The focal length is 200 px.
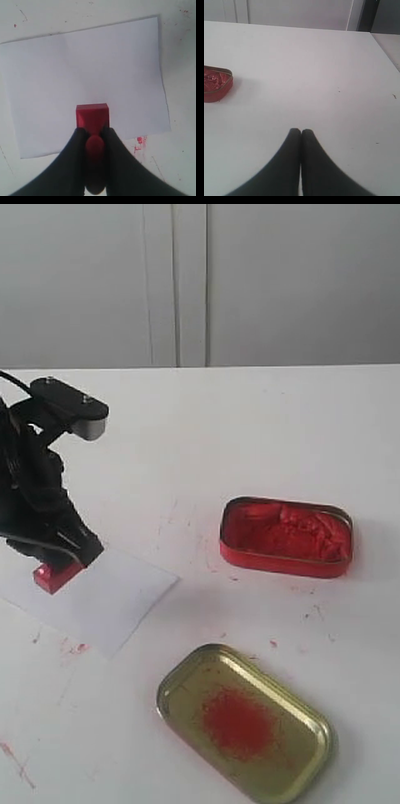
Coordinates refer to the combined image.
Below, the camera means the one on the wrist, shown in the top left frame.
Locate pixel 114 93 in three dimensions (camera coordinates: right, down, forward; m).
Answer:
(0.015, -0.004, 0.186)

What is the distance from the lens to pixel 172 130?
194 mm

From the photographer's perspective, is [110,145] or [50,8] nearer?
[110,145]

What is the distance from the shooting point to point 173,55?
0.185 metres

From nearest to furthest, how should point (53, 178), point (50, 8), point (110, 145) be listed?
point (53, 178), point (110, 145), point (50, 8)

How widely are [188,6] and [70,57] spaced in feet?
0.375

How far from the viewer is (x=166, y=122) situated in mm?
193

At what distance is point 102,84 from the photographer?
0.605 ft

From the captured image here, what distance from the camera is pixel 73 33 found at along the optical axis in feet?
0.581

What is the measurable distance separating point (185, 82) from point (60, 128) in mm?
123

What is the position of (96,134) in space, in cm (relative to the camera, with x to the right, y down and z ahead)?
(-0.1, 2.1, 11.6)

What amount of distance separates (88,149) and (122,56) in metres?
0.106

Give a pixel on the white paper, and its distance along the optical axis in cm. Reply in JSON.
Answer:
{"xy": [83, 69], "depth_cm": 18.2}

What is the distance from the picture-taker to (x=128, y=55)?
0.598 ft

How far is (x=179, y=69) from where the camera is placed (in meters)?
0.187

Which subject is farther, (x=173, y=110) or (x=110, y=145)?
(x=173, y=110)

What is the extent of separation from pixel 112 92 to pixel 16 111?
90 mm

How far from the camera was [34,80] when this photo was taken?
7.12 inches
